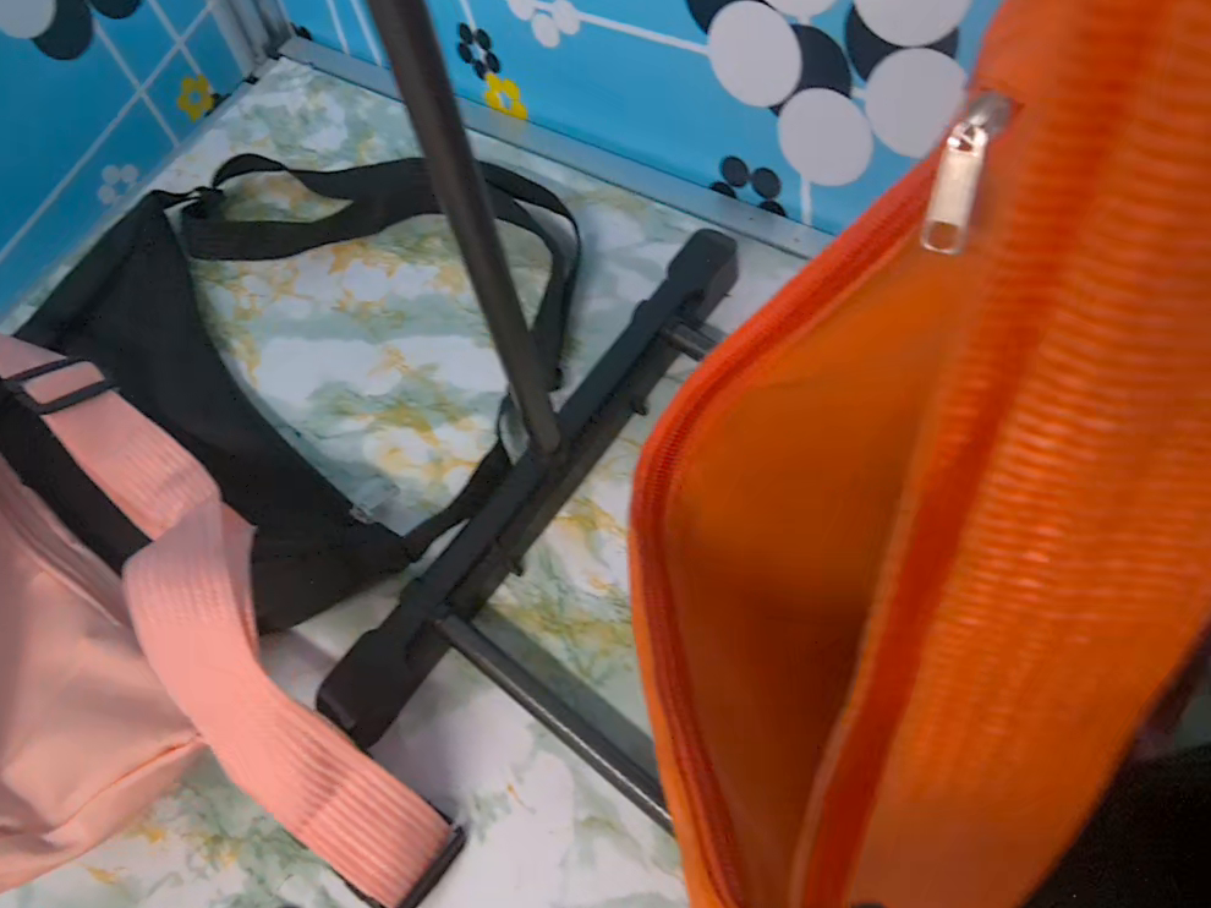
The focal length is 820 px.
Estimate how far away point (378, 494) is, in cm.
42.8
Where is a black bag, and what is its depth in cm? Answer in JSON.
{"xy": [121, 312], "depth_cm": 50.6}
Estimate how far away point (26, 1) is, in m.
0.534
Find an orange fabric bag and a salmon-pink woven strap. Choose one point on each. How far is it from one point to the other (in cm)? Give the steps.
Orange fabric bag: pixel (969, 476), depth ≈ 8.9 cm
Salmon-pink woven strap: pixel (357, 818), depth ≈ 30.8 cm
Gap in the image plane ≈ 16.7 cm
Depth gap = 30.8 − 8.9 = 21.9 cm
Total distance = √(gap in the image plane² + depth gap²) = √(16.7² + 21.9²) = 27.5 cm
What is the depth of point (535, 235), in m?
0.503
